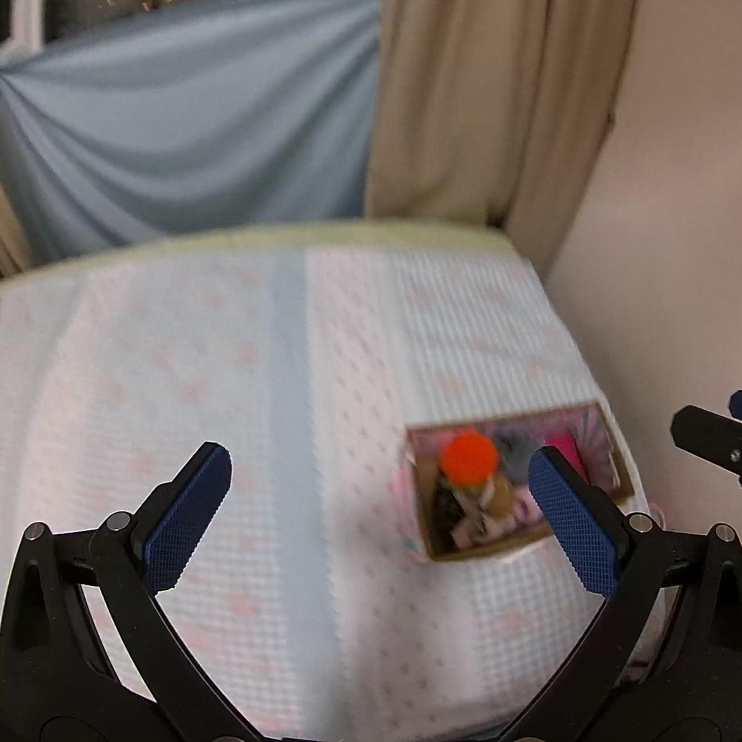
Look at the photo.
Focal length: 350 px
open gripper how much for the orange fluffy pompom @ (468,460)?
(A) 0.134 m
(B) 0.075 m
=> B
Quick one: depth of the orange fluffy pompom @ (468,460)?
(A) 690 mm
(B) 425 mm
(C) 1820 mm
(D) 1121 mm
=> B
